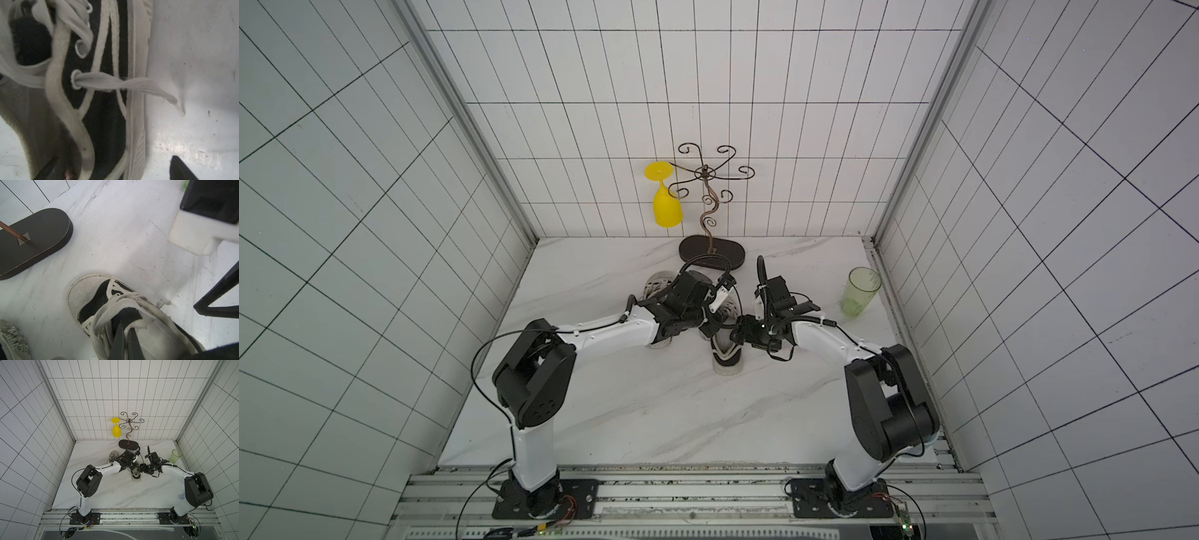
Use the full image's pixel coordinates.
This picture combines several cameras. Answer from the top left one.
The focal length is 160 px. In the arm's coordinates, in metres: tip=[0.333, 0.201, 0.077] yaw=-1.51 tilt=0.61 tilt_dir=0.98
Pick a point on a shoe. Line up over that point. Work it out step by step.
Shoe: at (105, 31)
Where the gripper would land: (148, 126)
Error right in the image ≈ -0.015 m
Error up in the image ≈ 0.076 m
Image right, in the arm's axes = (cos(yaw), sin(yaw)) = (cos(-1.51), sin(-1.51)) = (0.061, -0.998)
Image up, in the arm's axes = (-sin(yaw), cos(yaw)) = (0.998, 0.061)
Move = error right × image right + error up × image up = -0.015 × (0.061, -0.998) + 0.076 × (0.998, 0.061) = (0.075, 0.020) m
Target = tip + move = (0.333, 0.201) + (0.075, 0.020) = (0.408, 0.221) m
Length of the move = √(0.075² + 0.020²) = 0.078 m
Already lined up (within 0.02 m)? 0.078 ≥ 0.02, so no
